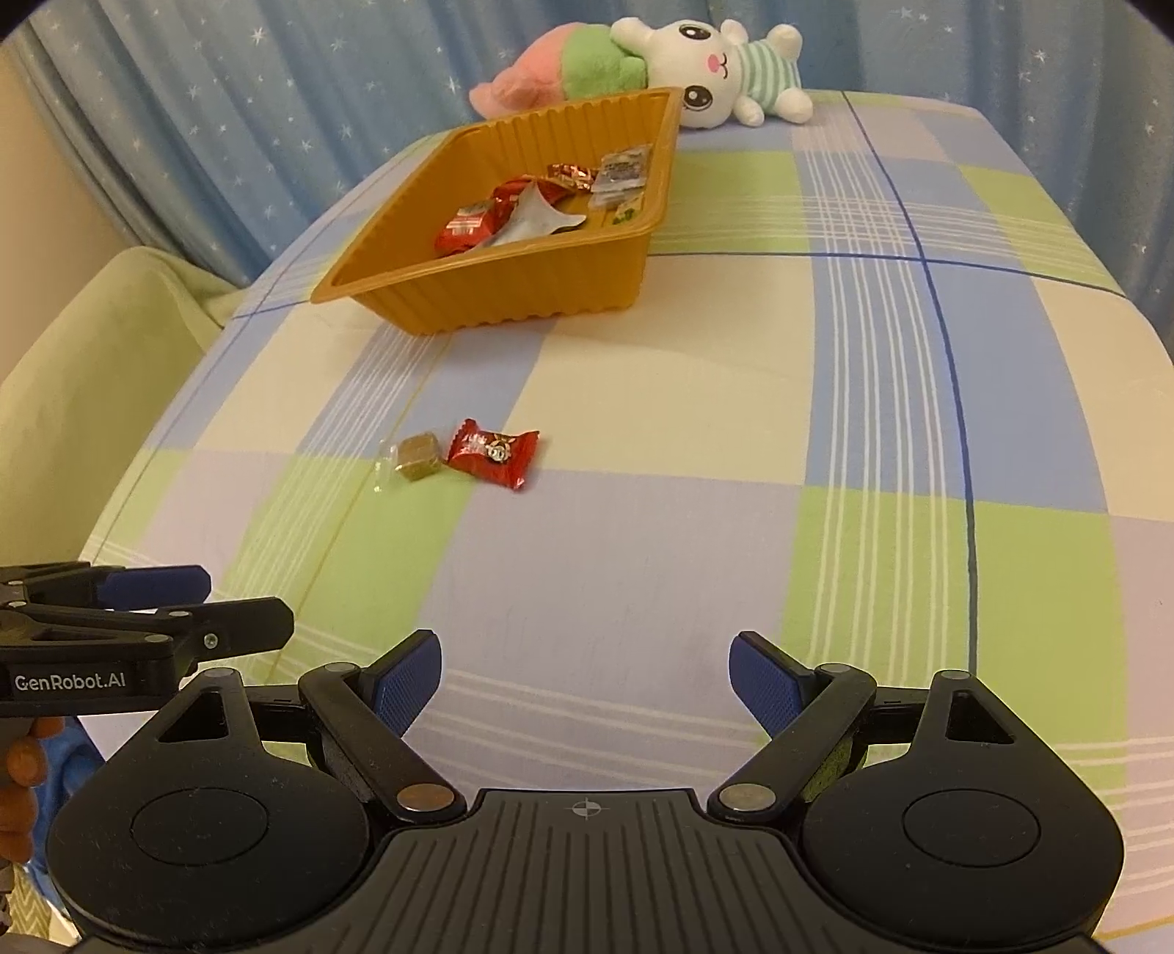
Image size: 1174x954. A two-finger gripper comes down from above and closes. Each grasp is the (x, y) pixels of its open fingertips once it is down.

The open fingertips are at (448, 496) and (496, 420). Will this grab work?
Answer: Yes

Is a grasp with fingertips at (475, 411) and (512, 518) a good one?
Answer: Yes

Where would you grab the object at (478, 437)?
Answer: [[477, 410], [514, 517]]

